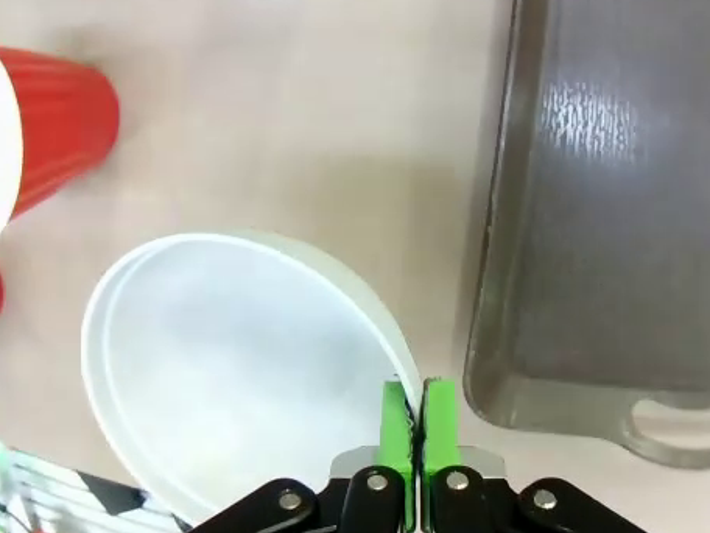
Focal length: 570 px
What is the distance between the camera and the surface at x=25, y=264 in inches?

13.4

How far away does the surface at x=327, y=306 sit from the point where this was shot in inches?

6.5

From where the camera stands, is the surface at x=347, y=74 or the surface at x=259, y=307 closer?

surface at x=259, y=307

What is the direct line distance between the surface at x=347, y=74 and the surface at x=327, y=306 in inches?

5.8

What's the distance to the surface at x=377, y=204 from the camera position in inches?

11.3

